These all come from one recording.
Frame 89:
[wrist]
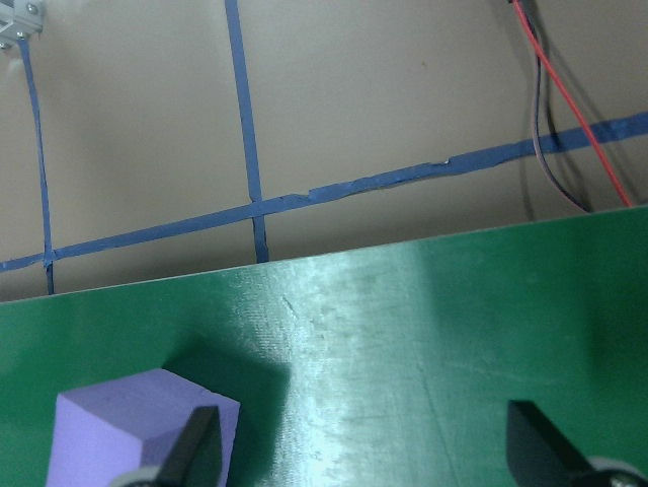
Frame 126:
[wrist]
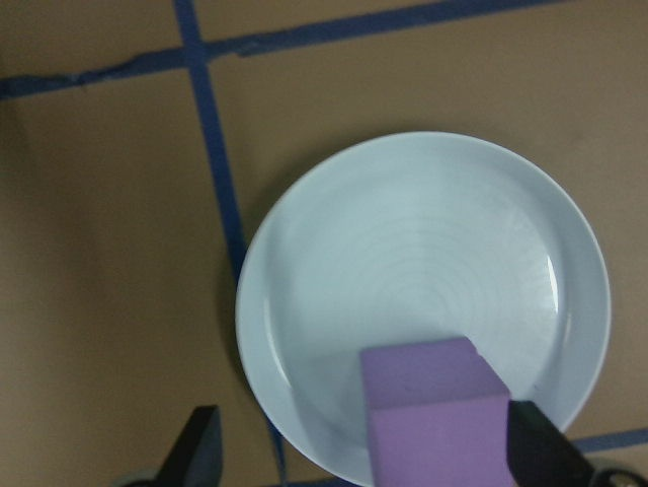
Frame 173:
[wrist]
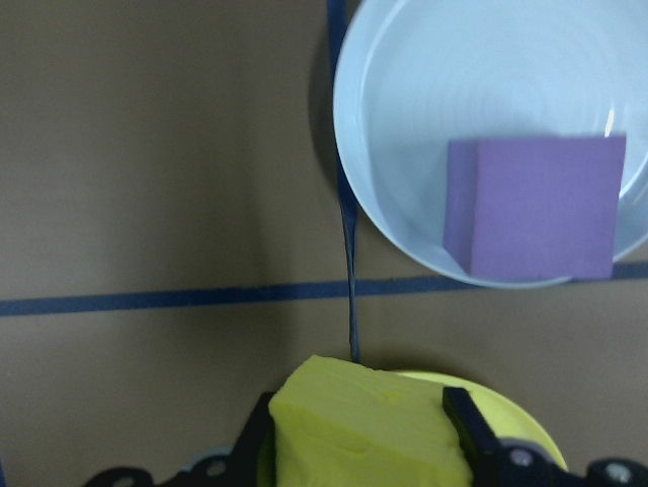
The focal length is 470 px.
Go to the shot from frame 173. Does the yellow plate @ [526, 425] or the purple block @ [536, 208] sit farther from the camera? the yellow plate
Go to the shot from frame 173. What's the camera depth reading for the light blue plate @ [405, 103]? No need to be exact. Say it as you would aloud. twenty-five centimetres
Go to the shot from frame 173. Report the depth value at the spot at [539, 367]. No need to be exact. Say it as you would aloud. twenty-eight centimetres
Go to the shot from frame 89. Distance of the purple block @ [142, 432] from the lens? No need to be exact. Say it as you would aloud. twenty centimetres
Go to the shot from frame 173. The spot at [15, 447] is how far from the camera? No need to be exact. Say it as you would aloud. thirty-one centimetres
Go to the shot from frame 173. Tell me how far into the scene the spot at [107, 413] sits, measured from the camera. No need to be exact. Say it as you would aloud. thirty centimetres
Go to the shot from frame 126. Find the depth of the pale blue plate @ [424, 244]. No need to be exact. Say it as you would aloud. twenty-five centimetres
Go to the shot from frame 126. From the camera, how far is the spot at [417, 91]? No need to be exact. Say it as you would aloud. twenty-four centimetres
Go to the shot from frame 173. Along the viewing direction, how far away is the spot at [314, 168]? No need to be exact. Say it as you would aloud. twenty-six centimetres
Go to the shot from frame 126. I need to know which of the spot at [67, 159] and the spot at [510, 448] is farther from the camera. the spot at [67, 159]
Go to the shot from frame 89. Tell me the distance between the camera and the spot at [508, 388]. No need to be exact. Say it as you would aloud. eighteen centimetres
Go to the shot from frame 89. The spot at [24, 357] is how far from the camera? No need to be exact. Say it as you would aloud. thirty-three centimetres
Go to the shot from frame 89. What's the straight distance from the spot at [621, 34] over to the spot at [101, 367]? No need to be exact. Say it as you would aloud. thirty-four centimetres
